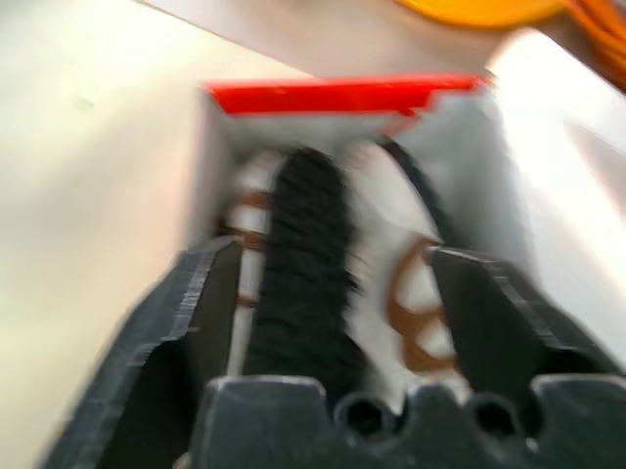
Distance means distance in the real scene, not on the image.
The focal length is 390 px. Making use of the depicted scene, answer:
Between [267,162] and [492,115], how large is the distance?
0.341ft

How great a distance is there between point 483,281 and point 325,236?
94 millimetres

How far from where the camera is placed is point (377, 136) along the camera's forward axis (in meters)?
0.194

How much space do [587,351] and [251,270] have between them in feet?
0.385

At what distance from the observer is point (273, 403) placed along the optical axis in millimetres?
54

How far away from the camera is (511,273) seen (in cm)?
7.5

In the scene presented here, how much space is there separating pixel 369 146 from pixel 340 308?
0.084m

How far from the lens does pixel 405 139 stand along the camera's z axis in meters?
0.192

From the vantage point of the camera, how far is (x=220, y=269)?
0.080 meters

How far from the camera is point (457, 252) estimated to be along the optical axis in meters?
0.091

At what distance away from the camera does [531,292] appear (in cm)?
7.0

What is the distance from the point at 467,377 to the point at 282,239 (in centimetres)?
9.4

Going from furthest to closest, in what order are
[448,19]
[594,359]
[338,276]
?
[448,19], [338,276], [594,359]

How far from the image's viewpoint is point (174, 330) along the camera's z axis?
6.0 centimetres

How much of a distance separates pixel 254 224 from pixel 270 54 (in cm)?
14.9

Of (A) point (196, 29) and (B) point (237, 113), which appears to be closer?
(B) point (237, 113)

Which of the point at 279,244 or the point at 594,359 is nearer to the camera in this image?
the point at 594,359

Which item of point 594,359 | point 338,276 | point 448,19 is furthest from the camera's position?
point 448,19

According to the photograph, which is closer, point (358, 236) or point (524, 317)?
point (524, 317)

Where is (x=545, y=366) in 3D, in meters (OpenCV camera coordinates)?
(0.038, 0.021, 0.062)

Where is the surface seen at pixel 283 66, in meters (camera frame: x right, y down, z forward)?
(-0.018, -0.112, 0.254)

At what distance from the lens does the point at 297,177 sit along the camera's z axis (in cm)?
18.0

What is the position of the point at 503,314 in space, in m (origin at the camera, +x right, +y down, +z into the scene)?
(0.035, 0.014, 0.070)
